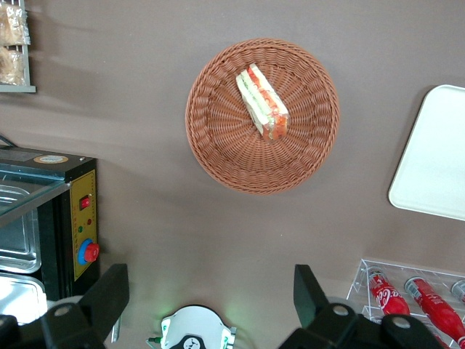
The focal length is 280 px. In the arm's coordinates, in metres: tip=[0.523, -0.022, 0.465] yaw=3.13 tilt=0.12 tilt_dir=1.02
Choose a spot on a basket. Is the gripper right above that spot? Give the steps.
Basket: at (229, 148)
Where the gripper would land: (240, 146)
Gap right in the image ≈ -0.022 m
Gap up in the image ≈ -0.005 m
Image right, in the arm's axes = (cos(yaw), sin(yaw)) = (cos(3.13), sin(3.13)) = (-1.000, 0.012)
Image up, in the arm's axes = (-sin(yaw), cos(yaw)) = (-0.012, -1.000)
Move = gap right · image right + gap up · image up = -0.022 · (-1.000, 0.012) + (-0.005) · (-0.012, -1.000) = (0.022, 0.005) m
New position = tip + move = (0.523, -0.022) + (0.022, 0.005) = (0.545, -0.017) m
Distance to move = √(0.022² + 0.005²) = 0.023 m
Lined up (within 0.02 m)? 0.023 ≥ 0.02, so no
